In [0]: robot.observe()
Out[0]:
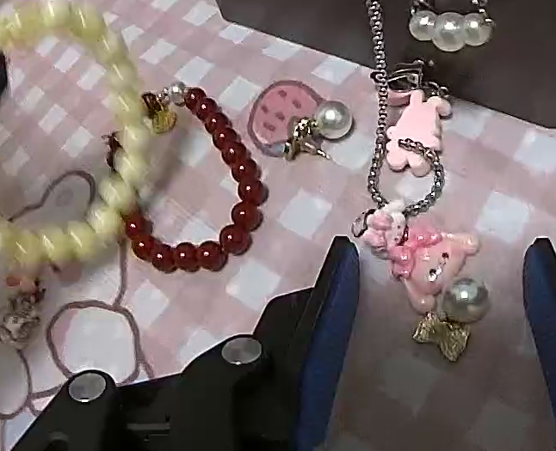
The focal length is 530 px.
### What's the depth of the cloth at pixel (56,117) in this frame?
about 205 mm

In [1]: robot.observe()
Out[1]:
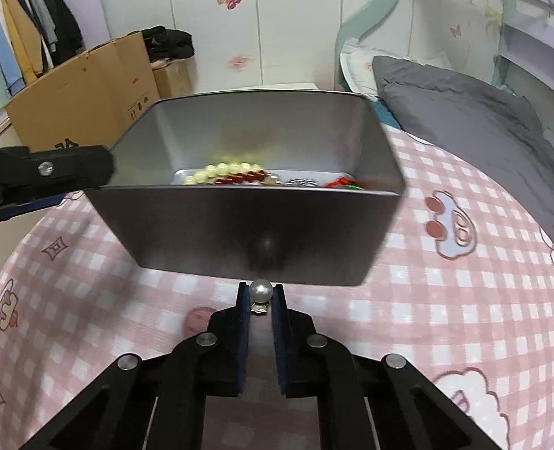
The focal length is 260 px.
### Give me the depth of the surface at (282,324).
about 91 mm

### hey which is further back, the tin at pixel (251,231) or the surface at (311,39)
the surface at (311,39)

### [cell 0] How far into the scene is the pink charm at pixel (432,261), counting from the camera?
about 126 mm

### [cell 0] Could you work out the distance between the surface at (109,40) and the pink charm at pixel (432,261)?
about 99 mm

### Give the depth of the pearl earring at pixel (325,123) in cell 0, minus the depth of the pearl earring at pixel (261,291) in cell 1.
35 mm

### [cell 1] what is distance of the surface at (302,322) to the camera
about 92 mm

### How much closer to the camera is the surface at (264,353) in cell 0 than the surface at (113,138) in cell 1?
500 mm

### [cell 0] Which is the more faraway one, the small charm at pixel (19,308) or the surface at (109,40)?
the small charm at pixel (19,308)

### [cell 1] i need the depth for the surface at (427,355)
about 103 mm

